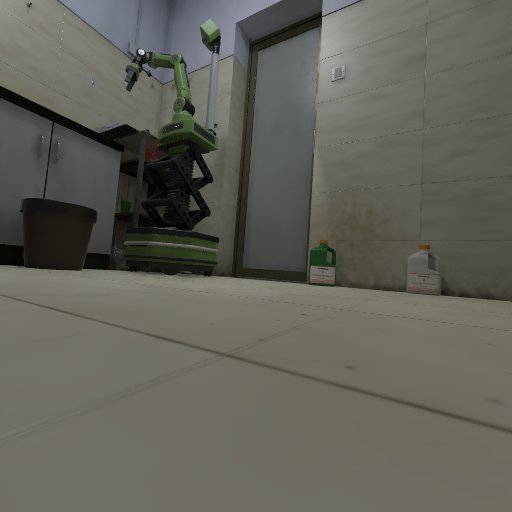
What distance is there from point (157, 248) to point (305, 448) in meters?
1.42

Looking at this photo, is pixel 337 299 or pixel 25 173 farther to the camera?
pixel 25 173

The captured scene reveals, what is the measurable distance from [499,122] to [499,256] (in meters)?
0.64

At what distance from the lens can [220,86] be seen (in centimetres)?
220.2

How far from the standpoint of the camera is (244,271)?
7.116 feet

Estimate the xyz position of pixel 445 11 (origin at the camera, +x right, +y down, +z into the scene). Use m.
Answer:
(1.015, -1.310, 1.437)

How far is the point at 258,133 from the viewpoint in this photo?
2.24m

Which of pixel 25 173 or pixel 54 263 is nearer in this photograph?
pixel 54 263

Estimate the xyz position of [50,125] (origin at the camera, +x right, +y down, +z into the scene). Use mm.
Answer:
(-1012, -643, 1321)

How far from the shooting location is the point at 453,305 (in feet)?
2.21

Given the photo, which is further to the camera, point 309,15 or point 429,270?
point 309,15

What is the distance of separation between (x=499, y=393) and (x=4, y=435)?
182 millimetres

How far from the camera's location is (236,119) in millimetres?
2217

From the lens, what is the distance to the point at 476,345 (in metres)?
0.22

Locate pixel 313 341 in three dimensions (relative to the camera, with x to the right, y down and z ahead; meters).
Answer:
(0.041, 0.061, 0.192)

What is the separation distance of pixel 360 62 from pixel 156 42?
1.95 metres

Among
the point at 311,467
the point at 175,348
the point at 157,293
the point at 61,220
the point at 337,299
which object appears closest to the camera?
the point at 311,467

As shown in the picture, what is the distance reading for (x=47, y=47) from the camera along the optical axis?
5.802 ft

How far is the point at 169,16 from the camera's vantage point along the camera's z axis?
2609 mm

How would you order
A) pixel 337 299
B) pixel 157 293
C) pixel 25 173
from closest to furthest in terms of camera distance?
pixel 157 293
pixel 337 299
pixel 25 173

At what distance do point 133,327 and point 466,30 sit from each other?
206.3cm

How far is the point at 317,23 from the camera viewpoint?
2.04 m

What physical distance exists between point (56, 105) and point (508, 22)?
2.63 metres
